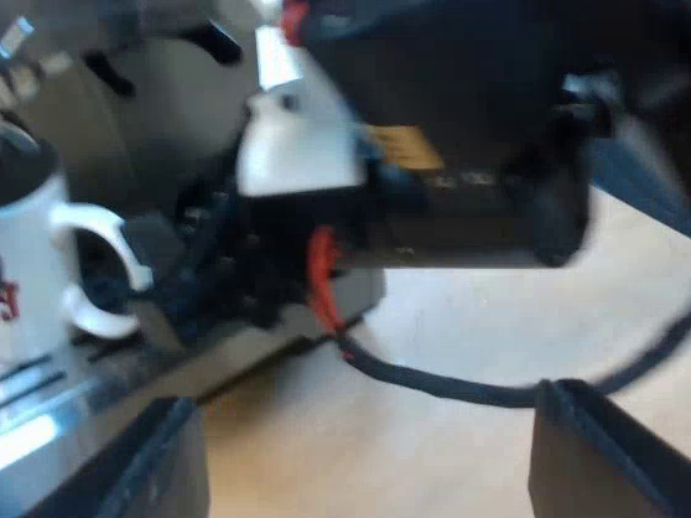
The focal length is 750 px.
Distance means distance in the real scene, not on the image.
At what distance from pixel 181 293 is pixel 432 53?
11.4 centimetres

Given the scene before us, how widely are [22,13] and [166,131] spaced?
0.700 ft

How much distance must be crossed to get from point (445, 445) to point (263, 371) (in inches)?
4.85

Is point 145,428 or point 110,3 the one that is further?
point 110,3

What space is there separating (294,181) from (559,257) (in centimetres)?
8.4

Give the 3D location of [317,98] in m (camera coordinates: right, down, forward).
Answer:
(-0.009, -0.051, 0.240)

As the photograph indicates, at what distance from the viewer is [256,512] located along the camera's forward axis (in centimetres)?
40.2

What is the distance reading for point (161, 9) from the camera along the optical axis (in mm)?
306

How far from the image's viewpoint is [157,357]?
1.326ft

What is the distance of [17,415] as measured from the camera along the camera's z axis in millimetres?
363

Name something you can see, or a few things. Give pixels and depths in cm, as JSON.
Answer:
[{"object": "wooden table", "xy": [472, 320], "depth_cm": 54.3}]

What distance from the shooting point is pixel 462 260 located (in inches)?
8.86

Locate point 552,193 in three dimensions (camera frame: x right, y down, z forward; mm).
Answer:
(56, -17, 203)

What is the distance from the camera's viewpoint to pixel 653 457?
0.089m

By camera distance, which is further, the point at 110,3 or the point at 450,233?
the point at 110,3

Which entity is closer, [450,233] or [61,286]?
[450,233]

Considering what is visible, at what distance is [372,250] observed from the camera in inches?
9.32

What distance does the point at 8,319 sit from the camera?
0.364m
